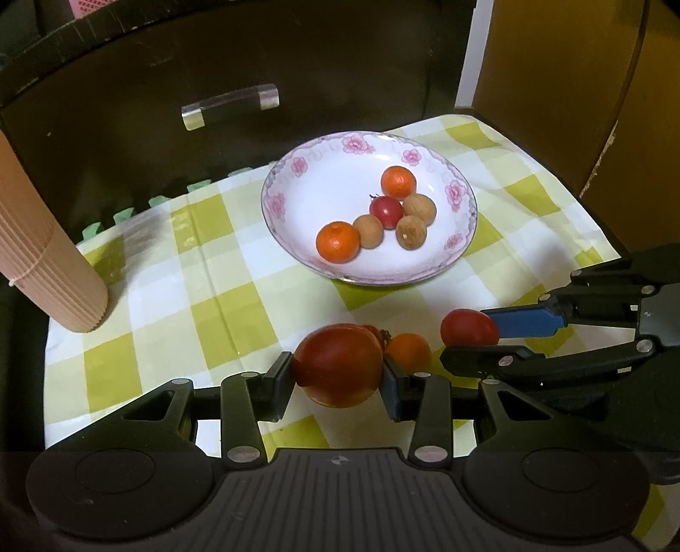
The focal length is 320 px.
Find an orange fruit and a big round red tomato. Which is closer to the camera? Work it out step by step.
Orange fruit: pixel (338, 240), depth ≈ 23.0 cm
Big round red tomato: pixel (338, 361), depth ≈ 12.7 cm
Depths: 12.7 < 23.0
Closer to the camera: big round red tomato
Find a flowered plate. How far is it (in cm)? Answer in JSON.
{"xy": [327, 181], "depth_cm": 29.3}
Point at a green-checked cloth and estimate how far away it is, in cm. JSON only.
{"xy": [208, 299], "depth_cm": 23.5}
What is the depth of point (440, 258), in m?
0.232
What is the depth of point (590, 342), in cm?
21.7
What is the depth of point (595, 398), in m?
0.073
